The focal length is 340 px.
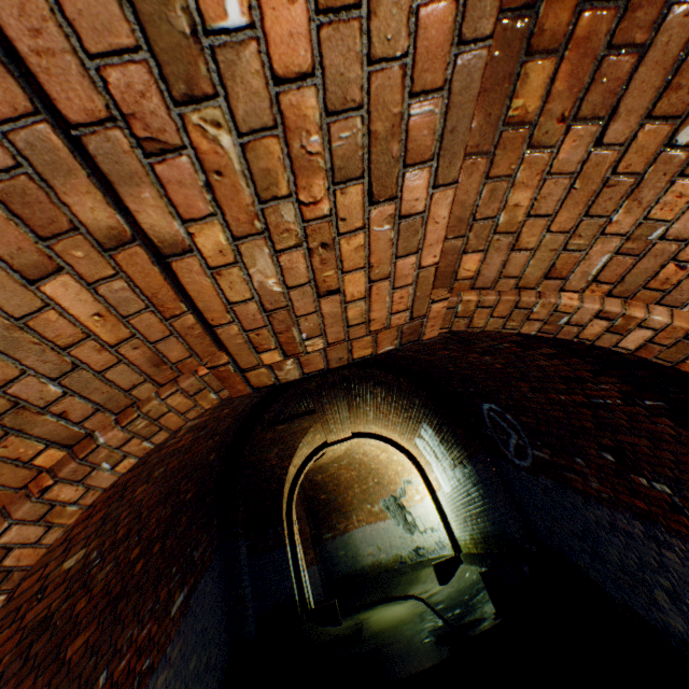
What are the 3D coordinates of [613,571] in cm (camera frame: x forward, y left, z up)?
(367, -286, -242)

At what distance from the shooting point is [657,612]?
3238 mm

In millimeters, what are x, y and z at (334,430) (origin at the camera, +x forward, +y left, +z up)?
(10320, 306, -2564)

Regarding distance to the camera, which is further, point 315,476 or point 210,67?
point 315,476

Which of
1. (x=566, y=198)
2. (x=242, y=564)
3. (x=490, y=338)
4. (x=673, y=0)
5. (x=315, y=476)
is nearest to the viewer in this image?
(x=673, y=0)

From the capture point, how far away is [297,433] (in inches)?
381

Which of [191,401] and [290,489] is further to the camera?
[290,489]

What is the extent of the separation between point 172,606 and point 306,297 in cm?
416

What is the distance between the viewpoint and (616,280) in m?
1.39

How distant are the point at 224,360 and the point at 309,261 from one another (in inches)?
24.5

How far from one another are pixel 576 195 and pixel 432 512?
1176 centimetres

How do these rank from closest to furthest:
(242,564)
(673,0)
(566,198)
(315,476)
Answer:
1. (673,0)
2. (566,198)
3. (242,564)
4. (315,476)

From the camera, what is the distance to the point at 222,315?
1.10 m

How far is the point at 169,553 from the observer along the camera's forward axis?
12.2 feet

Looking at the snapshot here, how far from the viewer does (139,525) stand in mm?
2979

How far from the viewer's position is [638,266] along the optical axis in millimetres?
1314

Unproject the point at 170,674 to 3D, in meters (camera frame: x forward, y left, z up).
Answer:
(3.31, 1.67, -3.17)

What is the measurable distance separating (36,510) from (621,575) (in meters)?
4.94

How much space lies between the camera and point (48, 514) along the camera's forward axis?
1.28 metres

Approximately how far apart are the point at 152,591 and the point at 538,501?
4.73 m

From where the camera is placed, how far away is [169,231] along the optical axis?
813 mm

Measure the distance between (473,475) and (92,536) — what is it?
21.0 ft
